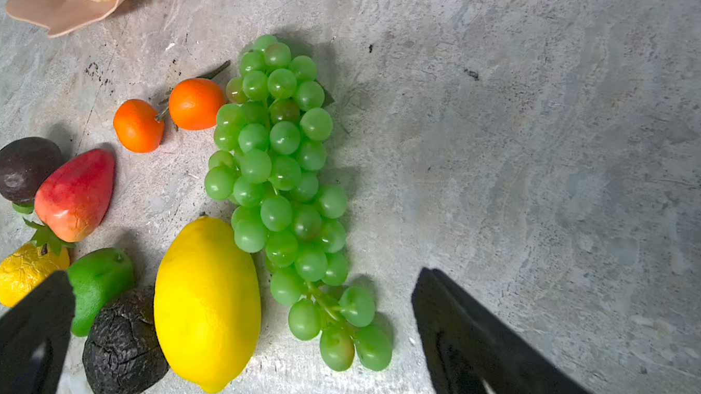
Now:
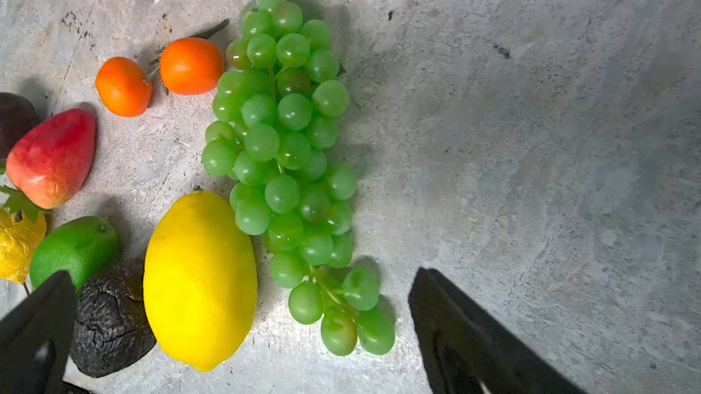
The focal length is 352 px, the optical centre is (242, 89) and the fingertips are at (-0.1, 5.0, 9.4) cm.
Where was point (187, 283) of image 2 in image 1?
[192, 300]
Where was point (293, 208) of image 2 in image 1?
[287, 226]
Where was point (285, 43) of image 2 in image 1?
[274, 78]
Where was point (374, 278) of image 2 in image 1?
[370, 295]
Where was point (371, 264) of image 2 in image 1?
[366, 282]
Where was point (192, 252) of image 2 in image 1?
[196, 272]
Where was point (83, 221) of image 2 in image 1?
[102, 252]
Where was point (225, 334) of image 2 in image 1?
[229, 351]
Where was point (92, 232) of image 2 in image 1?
[110, 262]
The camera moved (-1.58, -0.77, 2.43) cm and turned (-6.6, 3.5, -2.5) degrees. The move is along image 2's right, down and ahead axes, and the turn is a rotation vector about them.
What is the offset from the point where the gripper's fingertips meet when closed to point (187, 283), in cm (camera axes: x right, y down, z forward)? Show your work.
Same point in image 1: (192, 300)
Lens distortion: small
Without the rotation = (192, 300) rotated by (6.6, -3.5, 2.5) degrees = (166, 248)
Disparity in y = 248 - 283 = -35 px
Pixels from centre = 248 - 89 = 159 px
Depth = (focal length · move down - pixels from centre · move ahead) / disparity = (352 · (-0.77) - 159 · 2.43) / (-35) = (-271.04 - 386.37) / (-35) = -657.41 / (-35) = 18.8 cm
Right of the camera ≈ -3.0 cm
Down from the camera ≈ 9.7 cm
From the fingertips = (right, down, depth) - fingertips = (-3.0, 9.7, 18.8) - (-0.1, 5.0, 9.4) = (-2.9, 4.7, 9.4) cm
Between the fingers? no
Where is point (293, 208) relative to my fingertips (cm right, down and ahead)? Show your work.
Same point in image 1: (287, 226)
Lens distortion: small
Without the rotation = (287, 226) rotated by (6.6, -3.5, 2.5) degrees = (259, 182)
Disparity in x = 259 - 293 = -34 px
Pixels from centre = 259 - 242 = 17 px
Depth = (focal length · move right - pixels from centre · move ahead) / disparity = (352 · (-1.58) - 17 · 2.43) / (-34) = (-556.16 - 41.31) / (-34) = -597.47 / (-34) = 17.6 cm
Right of the camera ≈ 2.6 cm
Down from the camera ≈ 5.6 cm
From the fingertips = (right, down, depth) - fingertips = (2.6, 5.6, 17.6) - (-0.1, 5.0, 9.4) = (2.7, 0.6, 8.2) cm
Between the fingers? no
